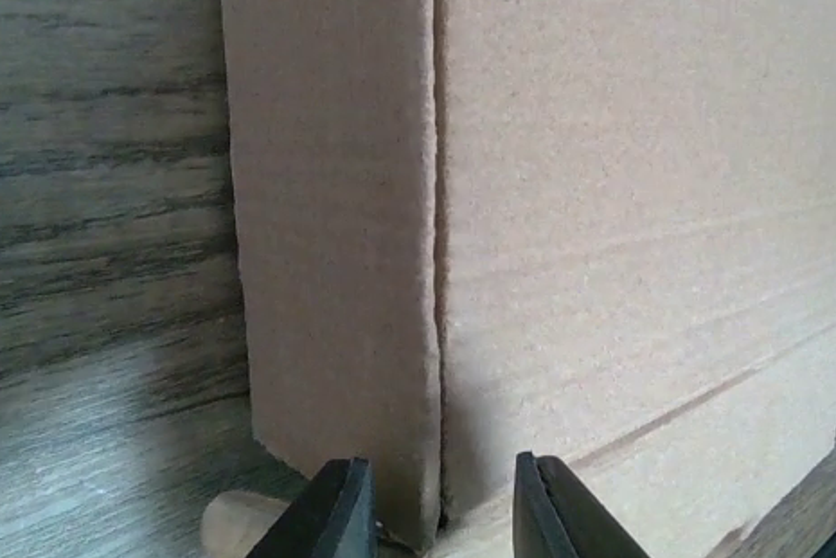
**Question:** For the box at <560, 114>, give the up-or-down offset from the gripper's boresight in the wrist image.
**Answer:** 47 mm up.

**Question:** Left or right of the gripper: the box at <560, 114>?
**Answer:** Right, that's it.

**Question:** How far does the arm still need to advance before the fingertips are even with the box at <560, 114>?
**Answer:** 23 mm more.

